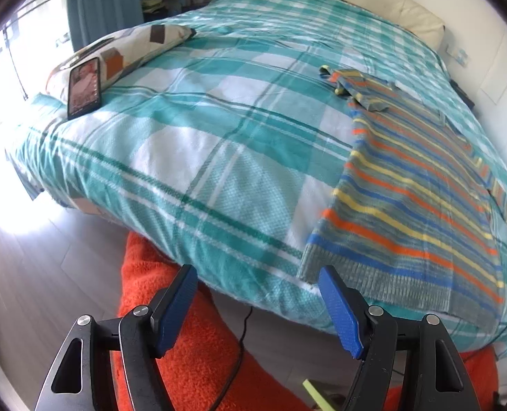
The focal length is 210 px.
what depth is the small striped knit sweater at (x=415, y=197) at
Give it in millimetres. 205 millimeters.
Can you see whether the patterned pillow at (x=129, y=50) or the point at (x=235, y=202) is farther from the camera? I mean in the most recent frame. The patterned pillow at (x=129, y=50).
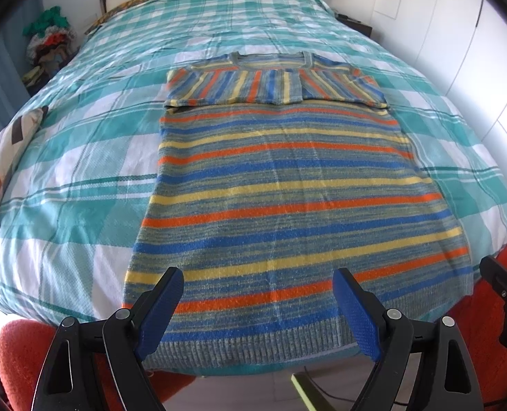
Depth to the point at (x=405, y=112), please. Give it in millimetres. 311 millimeters.
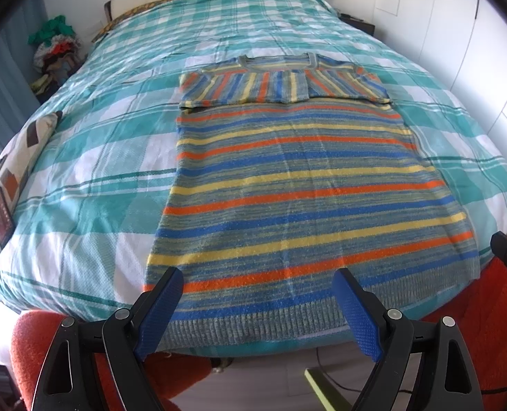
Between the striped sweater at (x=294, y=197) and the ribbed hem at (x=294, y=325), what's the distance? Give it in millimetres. 120 millimeters.
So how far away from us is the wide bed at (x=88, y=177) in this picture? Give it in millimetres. 254 millimeters.
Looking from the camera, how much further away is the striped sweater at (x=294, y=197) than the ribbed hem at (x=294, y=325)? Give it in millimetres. 57 millimeters.
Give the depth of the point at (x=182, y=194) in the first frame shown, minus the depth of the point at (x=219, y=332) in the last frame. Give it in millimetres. 25 millimeters.
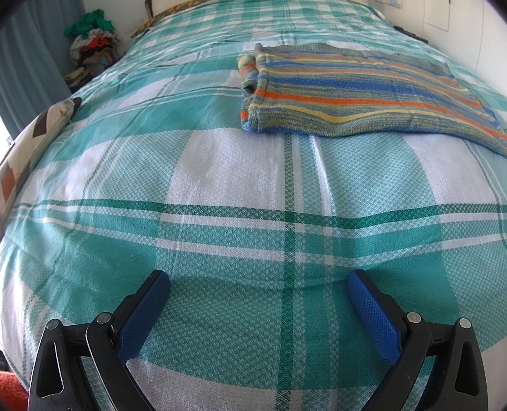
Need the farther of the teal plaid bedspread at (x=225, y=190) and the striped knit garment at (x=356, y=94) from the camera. The striped knit garment.
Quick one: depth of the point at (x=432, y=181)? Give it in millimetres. 104 millimeters.
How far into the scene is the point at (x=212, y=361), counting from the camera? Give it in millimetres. 77 millimeters.
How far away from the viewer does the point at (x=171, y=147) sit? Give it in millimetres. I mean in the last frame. 155 millimeters.
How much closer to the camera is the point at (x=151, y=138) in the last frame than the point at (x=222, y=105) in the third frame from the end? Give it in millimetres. 117 millimeters.
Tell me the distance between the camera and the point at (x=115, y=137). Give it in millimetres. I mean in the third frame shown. 296 millimeters.
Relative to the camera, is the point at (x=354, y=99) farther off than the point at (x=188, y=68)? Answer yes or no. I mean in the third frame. No.
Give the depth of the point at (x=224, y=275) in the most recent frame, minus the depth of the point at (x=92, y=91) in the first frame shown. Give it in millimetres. -162 millimeters.
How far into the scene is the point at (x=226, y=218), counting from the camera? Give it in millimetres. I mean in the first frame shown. 174 millimeters.
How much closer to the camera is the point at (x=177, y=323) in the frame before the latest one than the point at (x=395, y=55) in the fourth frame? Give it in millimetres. 95 millimeters.
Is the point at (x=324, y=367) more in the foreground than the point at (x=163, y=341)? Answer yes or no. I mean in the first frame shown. No.
